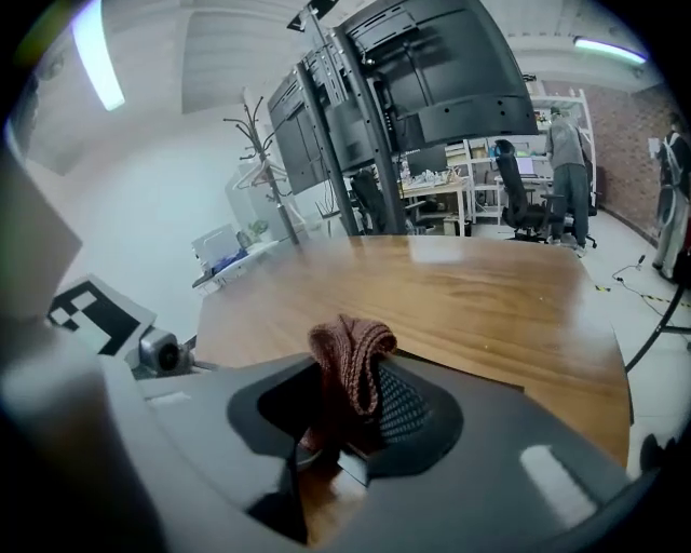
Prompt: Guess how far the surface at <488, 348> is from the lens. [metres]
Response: 0.125 m or so.

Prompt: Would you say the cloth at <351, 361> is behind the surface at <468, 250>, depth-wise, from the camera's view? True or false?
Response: False

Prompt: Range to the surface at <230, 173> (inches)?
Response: Approximately 64.8 in.

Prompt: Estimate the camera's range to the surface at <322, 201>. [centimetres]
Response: Looks like 229.0 cm.

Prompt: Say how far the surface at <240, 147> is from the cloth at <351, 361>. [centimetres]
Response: That's roughly 276.5 cm.

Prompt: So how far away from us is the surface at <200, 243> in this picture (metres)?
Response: 0.868 m or so.

